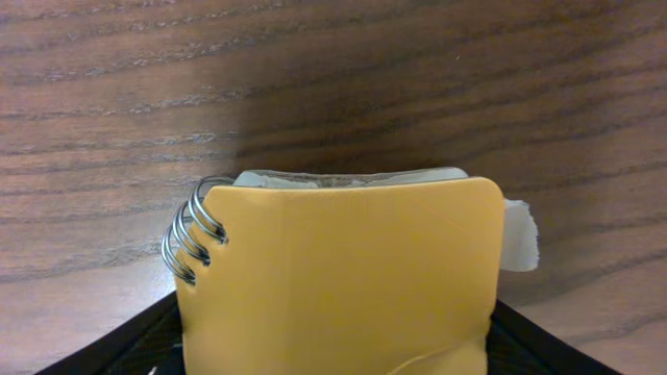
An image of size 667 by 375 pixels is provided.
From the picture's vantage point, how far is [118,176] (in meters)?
0.092

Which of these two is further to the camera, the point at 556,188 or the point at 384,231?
the point at 556,188

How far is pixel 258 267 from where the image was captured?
69mm

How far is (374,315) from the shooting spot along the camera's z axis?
7.0 cm

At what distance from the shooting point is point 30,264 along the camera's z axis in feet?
0.322

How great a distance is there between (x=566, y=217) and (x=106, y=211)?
126 mm

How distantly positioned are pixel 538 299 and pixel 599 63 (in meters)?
0.064

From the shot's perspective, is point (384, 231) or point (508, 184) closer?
point (384, 231)

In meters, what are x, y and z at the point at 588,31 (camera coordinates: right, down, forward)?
(0.063, -0.038, 0.082)

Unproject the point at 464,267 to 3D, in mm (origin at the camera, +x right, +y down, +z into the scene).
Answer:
(29, 17, 72)

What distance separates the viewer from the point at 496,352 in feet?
0.236

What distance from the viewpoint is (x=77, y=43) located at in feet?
0.282

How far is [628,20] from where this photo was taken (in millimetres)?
81

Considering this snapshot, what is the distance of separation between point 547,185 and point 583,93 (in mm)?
25

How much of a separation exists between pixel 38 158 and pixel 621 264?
6.42 inches

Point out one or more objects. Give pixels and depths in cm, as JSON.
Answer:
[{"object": "yellow spiral notepad", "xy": [334, 281], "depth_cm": 6.8}]

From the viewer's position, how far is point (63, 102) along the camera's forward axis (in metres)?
0.089
